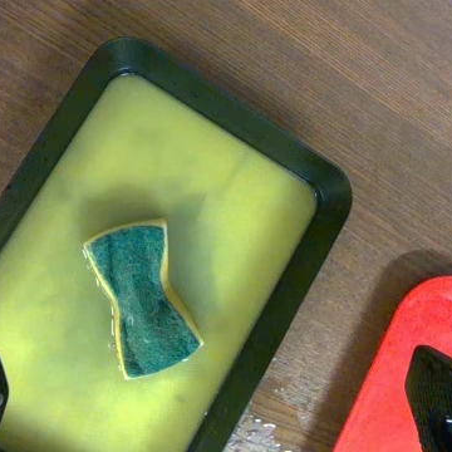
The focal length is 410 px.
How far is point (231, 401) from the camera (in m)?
0.267
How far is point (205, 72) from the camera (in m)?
0.295
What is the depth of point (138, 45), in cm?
25.3
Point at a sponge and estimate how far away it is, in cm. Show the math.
Location: (156, 334)
Edge pixels: (121, 226), (165, 367)
Size in the image = sqrt((165 - 121)^2 + (367 - 226)^2) = 148 px
Real size ≈ 9.1 cm
Distance = focal length * real size / size in the image = 410 * 9.1 / 148 = 25.2 cm
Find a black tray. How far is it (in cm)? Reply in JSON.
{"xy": [126, 55], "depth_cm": 26.2}
